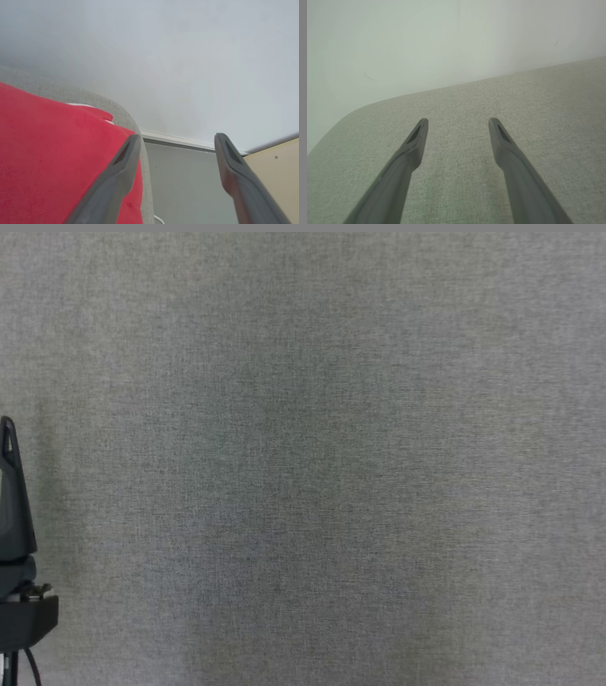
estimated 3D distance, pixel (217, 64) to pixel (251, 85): 11.3 centimeters
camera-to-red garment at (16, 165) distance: 13.4 centimeters
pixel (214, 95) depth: 41.8 centimeters
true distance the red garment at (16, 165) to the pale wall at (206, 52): 30.4 centimeters
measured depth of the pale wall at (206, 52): 32.5 centimeters
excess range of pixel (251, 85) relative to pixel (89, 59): 5.8 centimeters
